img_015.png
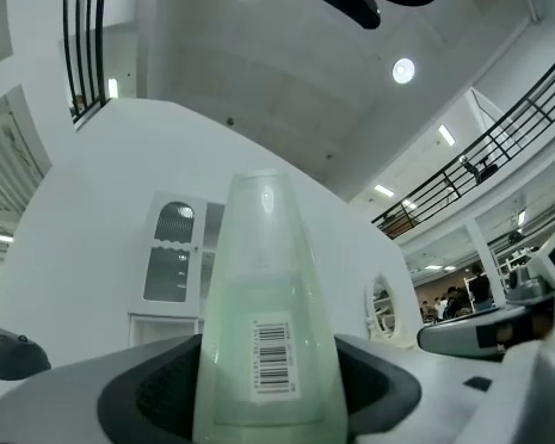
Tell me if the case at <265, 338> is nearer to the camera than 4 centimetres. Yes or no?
no
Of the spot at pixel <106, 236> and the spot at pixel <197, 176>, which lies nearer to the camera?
the spot at pixel <106, 236>
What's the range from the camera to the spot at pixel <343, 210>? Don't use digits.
two hundred eleven centimetres
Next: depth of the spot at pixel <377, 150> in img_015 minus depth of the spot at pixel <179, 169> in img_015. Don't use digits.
three hundred ten centimetres
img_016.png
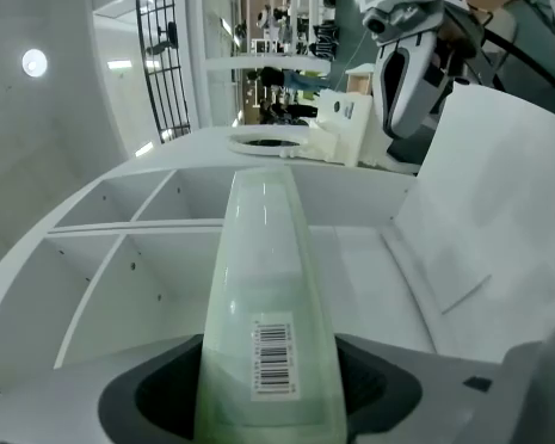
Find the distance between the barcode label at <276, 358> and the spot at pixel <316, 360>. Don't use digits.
two centimetres
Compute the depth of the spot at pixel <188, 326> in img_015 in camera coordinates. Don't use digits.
seventy-seven centimetres
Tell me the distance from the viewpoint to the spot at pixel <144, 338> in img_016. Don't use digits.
twenty-seven centimetres
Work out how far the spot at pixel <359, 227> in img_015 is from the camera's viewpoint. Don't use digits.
two hundred ten centimetres
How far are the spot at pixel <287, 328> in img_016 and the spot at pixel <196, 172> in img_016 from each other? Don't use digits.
fifty-three centimetres
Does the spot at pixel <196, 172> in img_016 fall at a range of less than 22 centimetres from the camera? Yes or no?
no
